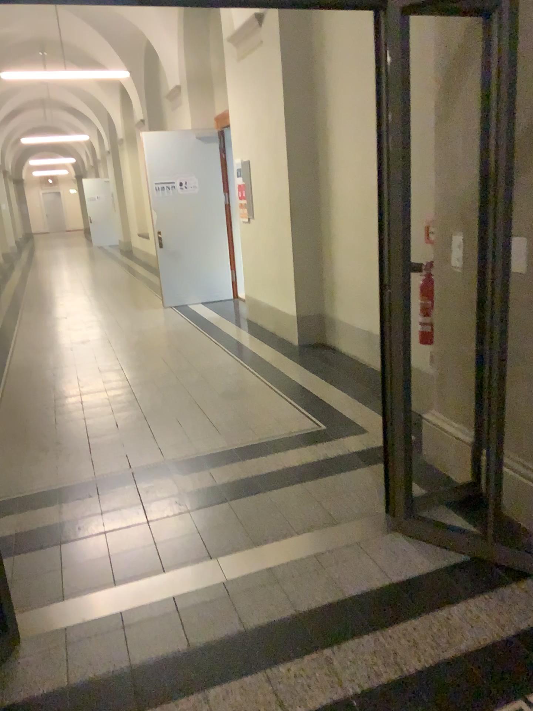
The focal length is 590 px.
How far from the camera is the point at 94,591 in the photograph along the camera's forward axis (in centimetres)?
234

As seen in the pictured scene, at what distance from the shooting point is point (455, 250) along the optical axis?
2775mm

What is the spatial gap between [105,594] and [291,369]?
2.89 meters

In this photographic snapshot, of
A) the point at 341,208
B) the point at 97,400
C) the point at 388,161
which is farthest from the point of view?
the point at 341,208

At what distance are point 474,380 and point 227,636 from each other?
1435 mm

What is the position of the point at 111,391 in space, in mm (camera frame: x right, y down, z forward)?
(-1245, 354, 4754)

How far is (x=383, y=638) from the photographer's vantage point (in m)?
1.99

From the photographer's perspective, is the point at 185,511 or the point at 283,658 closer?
the point at 283,658

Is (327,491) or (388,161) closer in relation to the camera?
(388,161)

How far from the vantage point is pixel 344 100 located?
15.6 feet

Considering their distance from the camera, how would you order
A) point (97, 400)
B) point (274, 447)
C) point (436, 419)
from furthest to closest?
point (97, 400), point (274, 447), point (436, 419)

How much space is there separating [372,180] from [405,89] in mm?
2522

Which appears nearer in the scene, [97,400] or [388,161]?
[388,161]

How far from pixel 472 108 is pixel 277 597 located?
2134 millimetres

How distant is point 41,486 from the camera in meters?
3.28

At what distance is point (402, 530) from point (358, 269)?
2.72 meters

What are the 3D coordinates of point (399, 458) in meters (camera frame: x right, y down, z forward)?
(0.57, 0.47, 2.48)

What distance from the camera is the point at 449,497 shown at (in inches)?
111

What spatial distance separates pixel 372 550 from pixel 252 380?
241cm

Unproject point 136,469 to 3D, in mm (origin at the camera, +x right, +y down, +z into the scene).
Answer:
(-745, 701, 3393)

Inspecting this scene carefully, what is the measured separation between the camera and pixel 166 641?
80.7 inches

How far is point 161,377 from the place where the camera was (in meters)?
4.98

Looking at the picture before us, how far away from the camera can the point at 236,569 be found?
2422 millimetres
